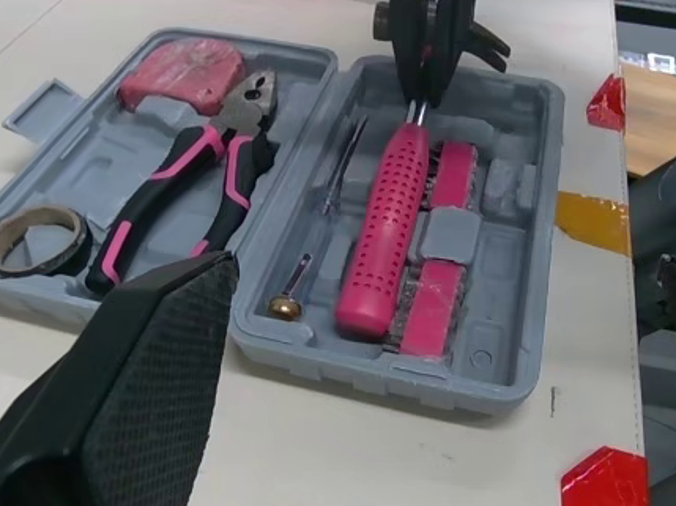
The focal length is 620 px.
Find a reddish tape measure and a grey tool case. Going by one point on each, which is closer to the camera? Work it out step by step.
Reddish tape measure: pixel (185, 78), depth ≈ 34.9 cm
Grey tool case: pixel (408, 372), depth ≈ 23.1 cm
Compare the depths: 23.1 < 34.9
Closer to the camera: grey tool case
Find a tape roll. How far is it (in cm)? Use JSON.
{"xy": [40, 241], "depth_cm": 27.8}
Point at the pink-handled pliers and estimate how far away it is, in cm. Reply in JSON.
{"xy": [185, 178], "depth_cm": 29.2}
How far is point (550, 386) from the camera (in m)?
0.243
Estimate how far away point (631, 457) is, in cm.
22.7
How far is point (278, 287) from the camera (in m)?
0.265
